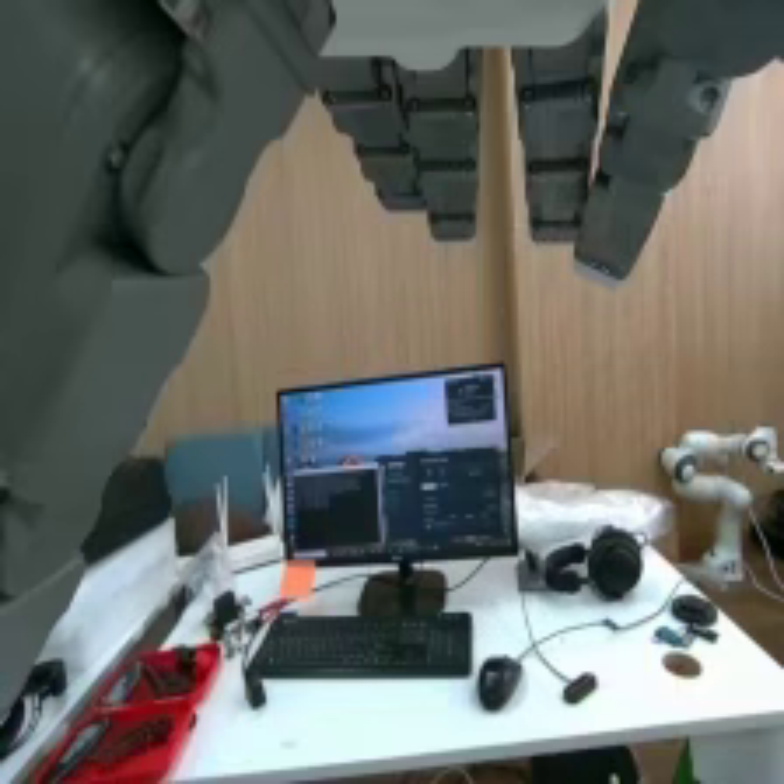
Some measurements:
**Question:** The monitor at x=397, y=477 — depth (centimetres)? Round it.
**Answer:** Approximately 110 centimetres.

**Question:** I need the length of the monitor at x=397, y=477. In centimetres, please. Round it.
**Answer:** close to 53 centimetres

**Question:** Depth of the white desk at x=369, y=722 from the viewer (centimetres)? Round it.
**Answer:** The white desk at x=369, y=722 sits about 80 centimetres away.

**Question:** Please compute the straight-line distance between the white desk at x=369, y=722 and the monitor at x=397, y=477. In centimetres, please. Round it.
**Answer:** 41 centimetres or so.

